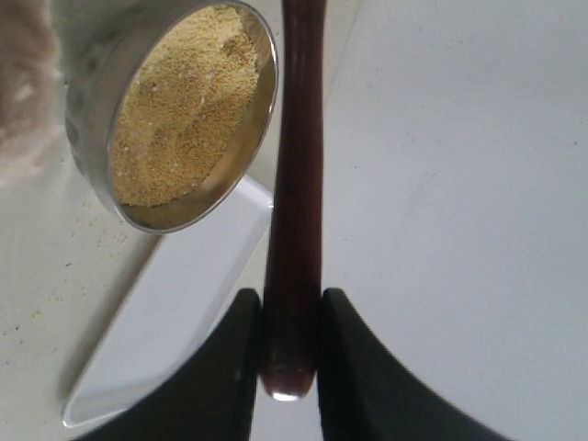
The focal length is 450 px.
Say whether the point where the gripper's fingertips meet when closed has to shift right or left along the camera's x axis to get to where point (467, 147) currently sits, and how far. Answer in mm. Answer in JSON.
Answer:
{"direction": "right", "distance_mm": 188}

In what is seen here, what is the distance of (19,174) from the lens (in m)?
0.25

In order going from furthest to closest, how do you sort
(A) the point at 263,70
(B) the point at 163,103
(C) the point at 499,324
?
(C) the point at 499,324 → (A) the point at 263,70 → (B) the point at 163,103

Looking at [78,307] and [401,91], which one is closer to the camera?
[78,307]

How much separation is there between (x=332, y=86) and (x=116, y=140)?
0.36m

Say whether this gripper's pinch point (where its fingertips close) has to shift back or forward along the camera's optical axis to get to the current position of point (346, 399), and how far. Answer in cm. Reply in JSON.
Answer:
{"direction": "back", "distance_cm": 4.6}

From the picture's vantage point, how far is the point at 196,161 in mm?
307

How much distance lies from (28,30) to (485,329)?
515mm

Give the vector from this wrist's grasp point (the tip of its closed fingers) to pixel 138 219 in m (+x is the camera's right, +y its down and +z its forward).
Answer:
(-0.088, -0.022, 0.141)

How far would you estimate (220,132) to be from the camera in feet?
1.03

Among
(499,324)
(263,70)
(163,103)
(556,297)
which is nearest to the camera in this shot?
(163,103)

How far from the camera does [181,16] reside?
205 millimetres

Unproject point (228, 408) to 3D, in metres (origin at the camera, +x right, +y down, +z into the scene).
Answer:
(-0.009, 0.030, 0.067)

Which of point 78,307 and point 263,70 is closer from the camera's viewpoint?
point 263,70

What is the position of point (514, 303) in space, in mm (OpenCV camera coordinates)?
(243, 111, 498)

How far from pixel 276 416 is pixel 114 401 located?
37.0 centimetres

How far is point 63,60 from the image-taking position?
9.41 inches

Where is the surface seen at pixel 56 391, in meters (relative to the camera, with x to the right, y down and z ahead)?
(-0.186, 0.151, 0.362)

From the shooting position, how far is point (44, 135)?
0.25 metres

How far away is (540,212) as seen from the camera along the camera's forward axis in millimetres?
464

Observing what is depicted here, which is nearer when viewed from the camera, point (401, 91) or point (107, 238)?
point (107, 238)

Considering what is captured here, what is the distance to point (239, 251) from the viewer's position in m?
0.54

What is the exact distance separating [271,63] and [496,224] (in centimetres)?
32.6

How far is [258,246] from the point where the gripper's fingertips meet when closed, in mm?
472

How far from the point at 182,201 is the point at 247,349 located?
0.745 feet

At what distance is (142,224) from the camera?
0.837ft

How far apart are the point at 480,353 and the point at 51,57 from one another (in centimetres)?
51.9
